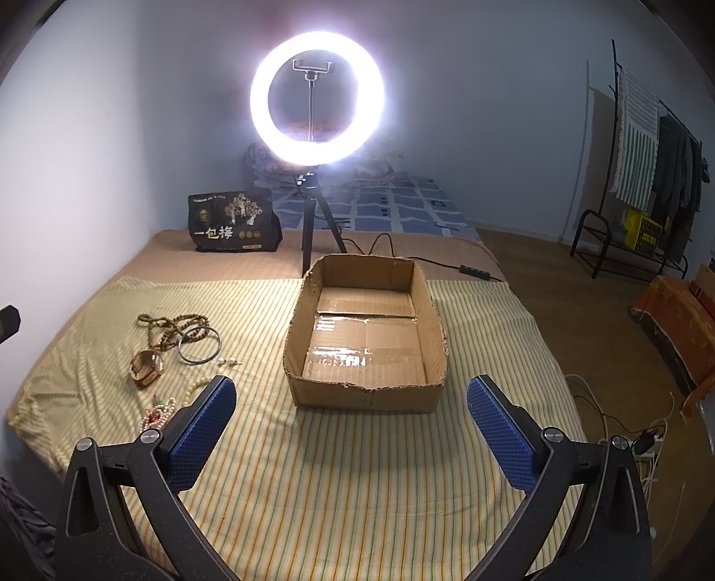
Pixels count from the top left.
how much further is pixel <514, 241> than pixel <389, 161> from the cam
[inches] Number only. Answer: 19.2
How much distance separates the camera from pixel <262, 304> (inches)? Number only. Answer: 17.7
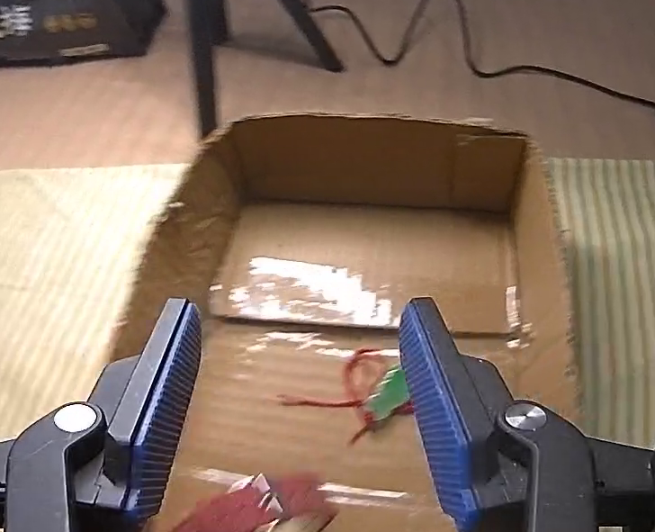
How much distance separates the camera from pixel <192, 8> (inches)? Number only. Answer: 12.2
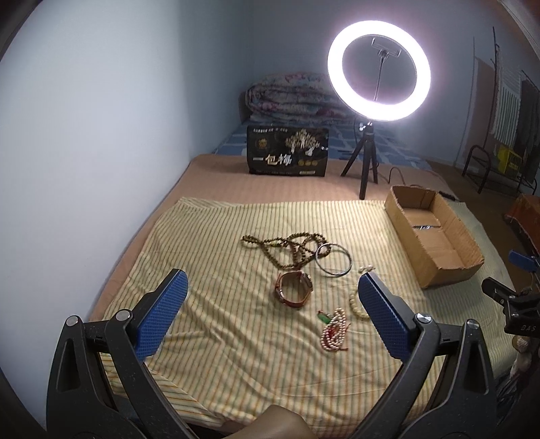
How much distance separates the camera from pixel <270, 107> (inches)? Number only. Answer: 44.7
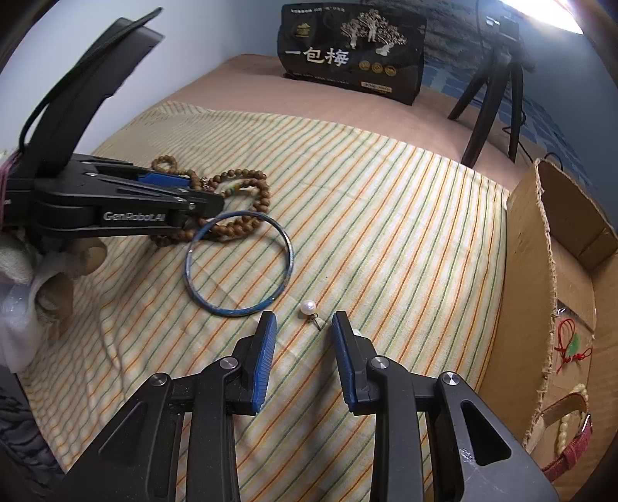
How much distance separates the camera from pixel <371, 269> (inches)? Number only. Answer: 5.4
